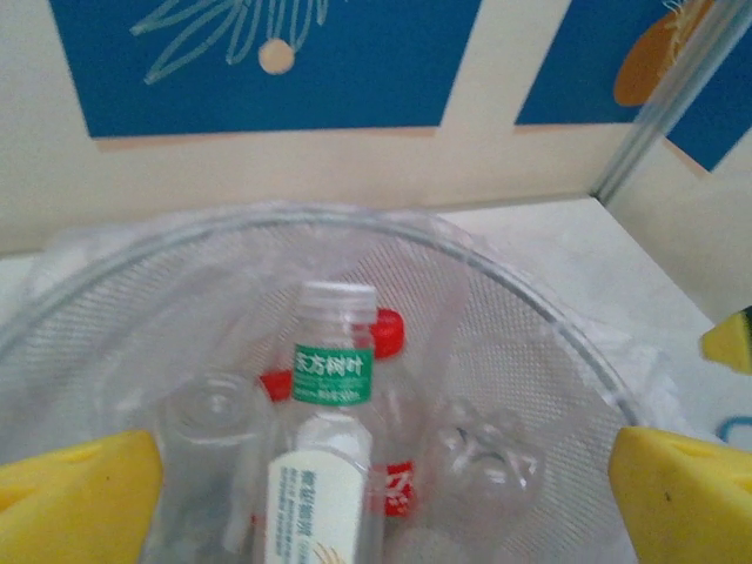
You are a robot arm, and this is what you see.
To put the bin near (552, 341) where the green-labelled bottle near (333, 358) is, should it go right or left in the photo? -> left
Is the white-labelled bottle near (317, 495) found to the left or right of the bin near (552, 341) in this wrist-cam image? -> left
Can you tell me whether moving the gripper 5 cm forward would leave its fingertips short of the green-labelled bottle near (333, 358)? -> yes
In the camera frame, which vertical direction should the end effector take to move away from the white-labelled bottle near (317, 495): up or down? -> up
If the gripper moves 6.4 cm forward, will its fingertips undershoot the white-labelled bottle near (317, 495)? -> yes
Does forward motion of 5 cm put the gripper's fingertips on the far side of the point level with the bin near (552, 341)? -> no
